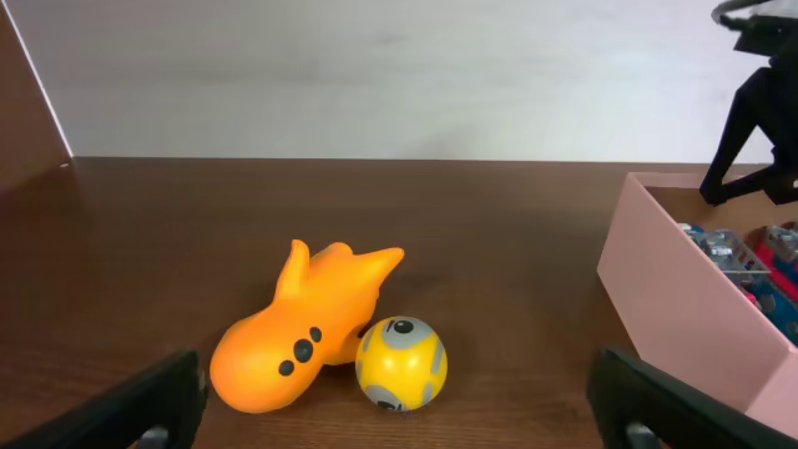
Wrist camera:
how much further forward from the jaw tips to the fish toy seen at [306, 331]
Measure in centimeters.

About 13 cm.

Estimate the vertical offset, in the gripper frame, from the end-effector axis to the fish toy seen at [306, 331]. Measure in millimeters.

Down by 98 mm.

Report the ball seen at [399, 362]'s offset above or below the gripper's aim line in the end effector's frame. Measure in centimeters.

Down by 11 cm.

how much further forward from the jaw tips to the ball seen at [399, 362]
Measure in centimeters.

About 11 cm.

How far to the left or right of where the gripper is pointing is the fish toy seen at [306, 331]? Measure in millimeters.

Left by 58 mm.

